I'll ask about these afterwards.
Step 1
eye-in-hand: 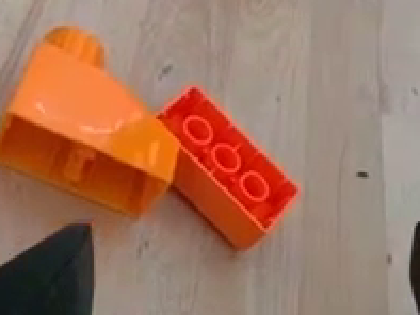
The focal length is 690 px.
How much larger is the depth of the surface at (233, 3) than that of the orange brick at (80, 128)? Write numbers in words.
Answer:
one hundred thirty-two millimetres
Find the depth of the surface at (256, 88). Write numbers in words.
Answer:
three hundred forty-four millimetres
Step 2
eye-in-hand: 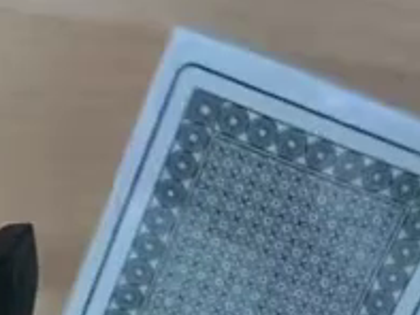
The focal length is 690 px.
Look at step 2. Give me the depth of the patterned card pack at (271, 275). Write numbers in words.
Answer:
one hundred thirty-five millimetres
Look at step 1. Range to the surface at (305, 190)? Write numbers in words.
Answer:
three hundred twenty-four millimetres
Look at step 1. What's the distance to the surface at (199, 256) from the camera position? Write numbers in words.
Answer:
two hundred seventy-five millimetres
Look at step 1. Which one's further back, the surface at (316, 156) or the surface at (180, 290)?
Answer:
the surface at (316, 156)
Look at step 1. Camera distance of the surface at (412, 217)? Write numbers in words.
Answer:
three hundred fifty-one millimetres
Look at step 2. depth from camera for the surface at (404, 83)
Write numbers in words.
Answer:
one hundred thirty-seven millimetres
